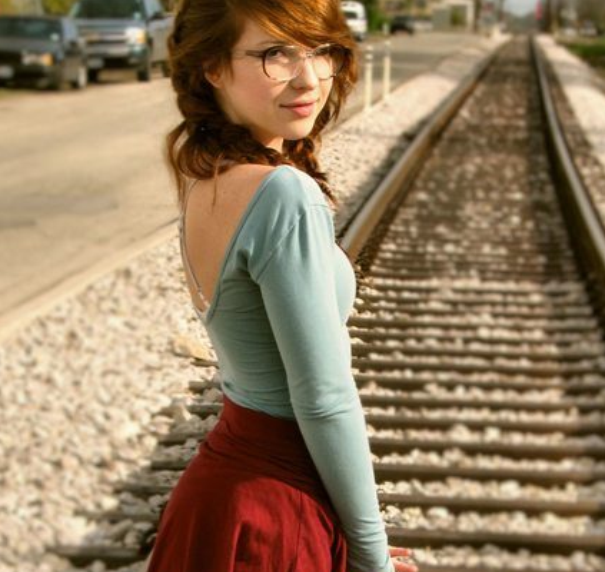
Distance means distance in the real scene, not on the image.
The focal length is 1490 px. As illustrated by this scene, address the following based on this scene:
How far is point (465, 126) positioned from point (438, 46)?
4639cm

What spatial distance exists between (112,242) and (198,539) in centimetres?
947

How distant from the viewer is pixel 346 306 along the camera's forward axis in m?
2.03

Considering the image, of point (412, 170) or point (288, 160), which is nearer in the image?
point (288, 160)

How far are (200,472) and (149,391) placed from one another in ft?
15.2

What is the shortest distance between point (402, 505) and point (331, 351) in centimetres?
309

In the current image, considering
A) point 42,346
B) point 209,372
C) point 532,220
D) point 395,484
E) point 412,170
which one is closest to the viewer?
point 209,372

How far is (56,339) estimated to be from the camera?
773 cm

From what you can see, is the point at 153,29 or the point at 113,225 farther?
the point at 113,225

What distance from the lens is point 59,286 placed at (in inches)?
363

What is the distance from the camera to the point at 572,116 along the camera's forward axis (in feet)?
79.1

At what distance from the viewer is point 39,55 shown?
2756cm

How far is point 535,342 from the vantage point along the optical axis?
764 centimetres

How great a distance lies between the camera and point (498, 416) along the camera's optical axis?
6.18 meters

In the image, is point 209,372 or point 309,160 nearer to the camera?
point 309,160

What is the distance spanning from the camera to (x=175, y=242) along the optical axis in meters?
3.15

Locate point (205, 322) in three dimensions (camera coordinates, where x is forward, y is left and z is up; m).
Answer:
(2.02, 0.13, -0.05)

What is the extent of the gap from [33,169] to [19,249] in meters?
5.46

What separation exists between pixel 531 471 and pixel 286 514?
3519 mm

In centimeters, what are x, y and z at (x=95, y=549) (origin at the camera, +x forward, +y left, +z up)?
(471, 66, -84)

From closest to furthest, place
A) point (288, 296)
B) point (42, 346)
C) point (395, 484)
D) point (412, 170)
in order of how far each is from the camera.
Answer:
point (288, 296), point (395, 484), point (42, 346), point (412, 170)

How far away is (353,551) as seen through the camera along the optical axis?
2.07 metres

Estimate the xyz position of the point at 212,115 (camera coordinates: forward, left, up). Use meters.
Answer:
(2.10, 0.13, 0.24)
